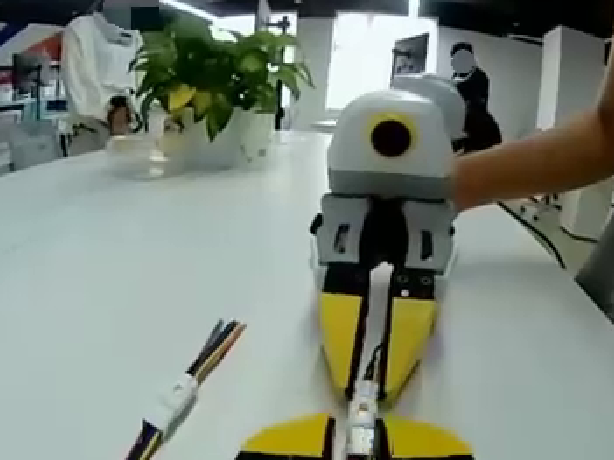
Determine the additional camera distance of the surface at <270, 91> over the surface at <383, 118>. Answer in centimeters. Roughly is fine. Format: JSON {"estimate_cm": 51}
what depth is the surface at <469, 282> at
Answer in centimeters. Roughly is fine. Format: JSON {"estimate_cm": 28}
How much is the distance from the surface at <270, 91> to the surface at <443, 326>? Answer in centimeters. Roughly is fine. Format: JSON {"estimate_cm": 62}
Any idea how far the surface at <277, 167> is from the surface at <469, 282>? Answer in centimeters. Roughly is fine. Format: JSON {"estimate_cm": 57}
